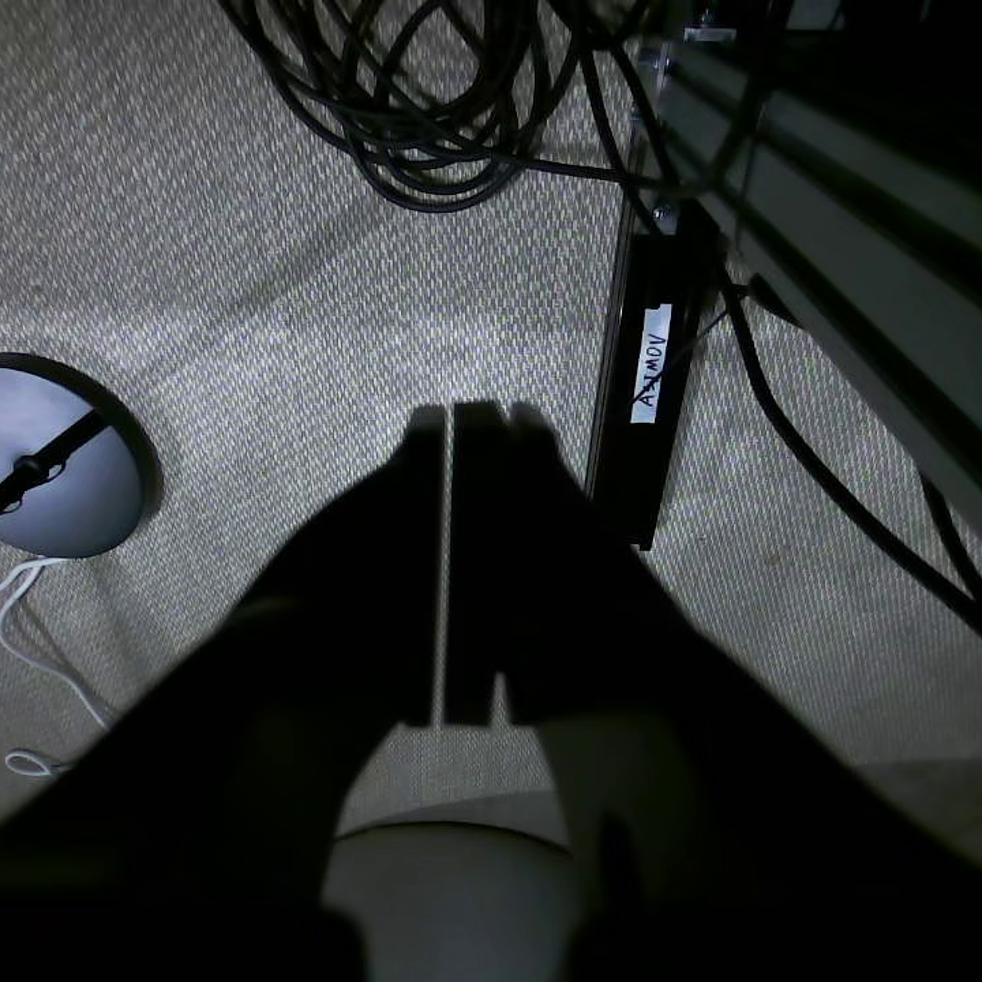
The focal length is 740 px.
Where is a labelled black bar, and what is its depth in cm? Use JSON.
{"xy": [647, 396], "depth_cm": 90.7}
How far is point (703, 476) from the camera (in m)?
0.97
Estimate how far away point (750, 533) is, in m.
1.02
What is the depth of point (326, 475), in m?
1.10
